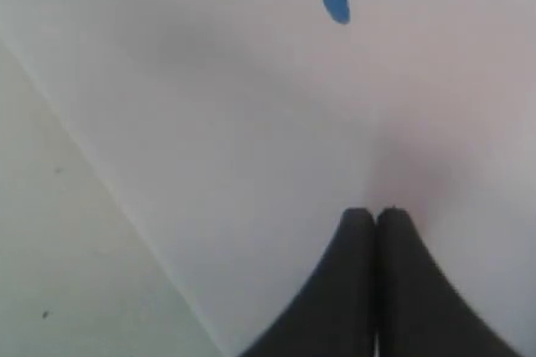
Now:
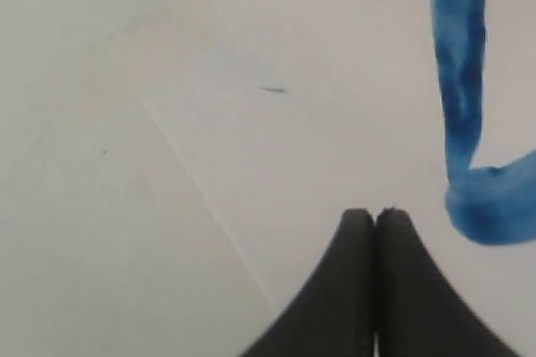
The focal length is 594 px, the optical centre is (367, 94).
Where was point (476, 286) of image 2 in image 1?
[350, 126]
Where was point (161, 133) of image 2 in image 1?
out of view
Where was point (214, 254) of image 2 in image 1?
[0, 83]
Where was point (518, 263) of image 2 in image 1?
[402, 101]
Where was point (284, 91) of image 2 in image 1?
out of view
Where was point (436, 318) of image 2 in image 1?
on the gripper
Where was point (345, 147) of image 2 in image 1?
out of view
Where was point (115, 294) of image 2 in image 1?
out of view
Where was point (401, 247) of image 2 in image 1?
on the gripper
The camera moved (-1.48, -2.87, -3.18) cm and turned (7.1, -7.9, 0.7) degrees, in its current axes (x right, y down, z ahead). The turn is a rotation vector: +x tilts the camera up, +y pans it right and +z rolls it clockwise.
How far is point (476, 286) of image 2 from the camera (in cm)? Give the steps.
Same point in image 1: (350, 126)
Lens distortion: small
With the camera's turn undone = (350, 126) rotated by (-7.1, 7.9, -0.7) degrees = (433, 201)
Shift in y = 201 − 286 = -85 px
Pixels from centre = 201 − 94 = 107 px
Depth = (focal length × move down − pixels from centre × move ahead) / shift = (594 × (-2.87) − 107 × (-3.18)) / (-85) = (-1704.78 − (-340.26)) / (-85) = -1364.52 / (-85) = 16.1 cm
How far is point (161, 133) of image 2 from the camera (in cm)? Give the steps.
Same point in image 1: out of view, so can't triangulate
Estimated depth ≈ 17.1 cm
